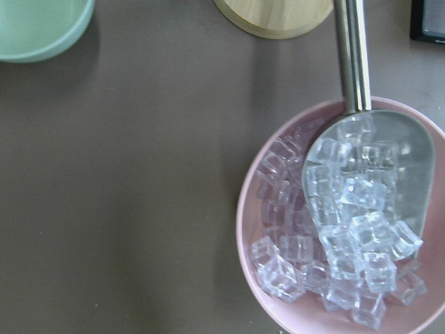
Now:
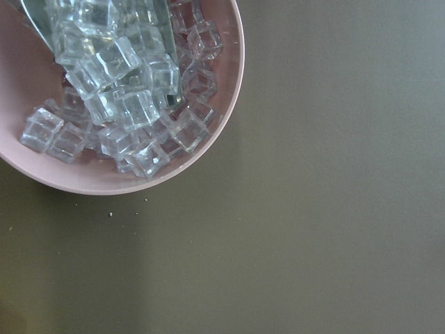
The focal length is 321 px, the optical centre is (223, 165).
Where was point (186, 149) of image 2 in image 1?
[404, 302]
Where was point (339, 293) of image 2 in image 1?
out of view
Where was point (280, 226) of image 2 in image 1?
out of view
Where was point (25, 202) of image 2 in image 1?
[205, 318]
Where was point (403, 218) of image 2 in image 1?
out of view
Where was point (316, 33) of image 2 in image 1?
out of view
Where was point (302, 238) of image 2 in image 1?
out of view
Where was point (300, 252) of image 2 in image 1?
out of view
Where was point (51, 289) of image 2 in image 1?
out of view
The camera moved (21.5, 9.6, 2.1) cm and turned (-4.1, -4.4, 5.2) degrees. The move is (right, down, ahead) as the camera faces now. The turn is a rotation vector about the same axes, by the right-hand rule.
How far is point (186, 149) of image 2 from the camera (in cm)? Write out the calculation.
Same point in image 1: (404, 302)
Lens distortion: small
Corrected for the turn = (404, 302) rotated by (4.1, 4.4, -5.2) degrees = (444, 263)
Disparity in x = 444 − 186 = 258 px
Pixels from centre = 444 − 223 = 221 px
Depth = (focal length × move right − pixels from centre × move ahead) / disparity = (321 × 21.5 − 221 × 2.1) / 258 = (6901.5 − 464.1) / 258 = 6437.4 / 258 = 25.0 cm
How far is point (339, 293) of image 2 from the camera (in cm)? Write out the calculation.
Same point in image 1: out of view, so can't triangulate
Depth by eye ≈ 33.6 cm
